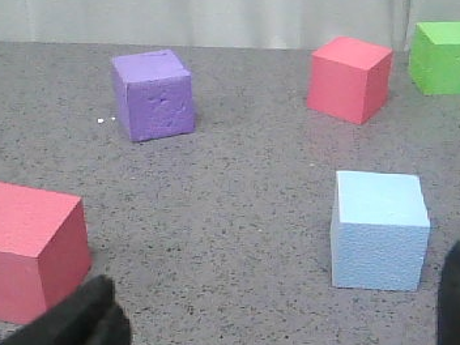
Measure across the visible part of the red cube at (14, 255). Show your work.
True size ≈ 8.3 cm
Endpoints: (3, 319), (26, 187)
Apparent size = √((26 - 3)² + (319 - 187)²) = 134 px
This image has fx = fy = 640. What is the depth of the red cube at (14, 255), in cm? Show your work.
Distance from the camera = focal length × true size / apparent size = 640 × 8.3 / 134 = 39.6 cm
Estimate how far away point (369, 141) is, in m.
0.611
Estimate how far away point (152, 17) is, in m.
0.750
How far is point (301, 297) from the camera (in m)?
0.436
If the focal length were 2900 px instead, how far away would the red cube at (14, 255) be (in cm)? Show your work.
Distance from the camera = focal length × true size / apparent size = 2900 × 8.3 / 134 = 179.6 cm
